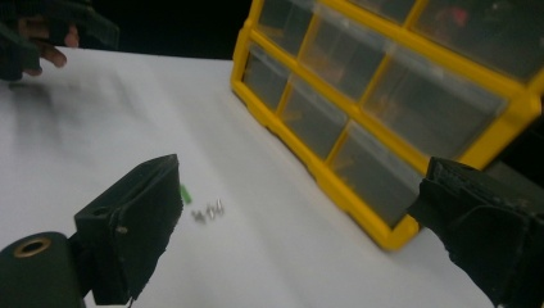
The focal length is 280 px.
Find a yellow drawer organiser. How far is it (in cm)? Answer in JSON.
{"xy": [385, 96], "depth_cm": 30.5}
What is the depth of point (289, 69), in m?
0.408
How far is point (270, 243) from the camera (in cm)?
29.2
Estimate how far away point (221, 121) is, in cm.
43.8
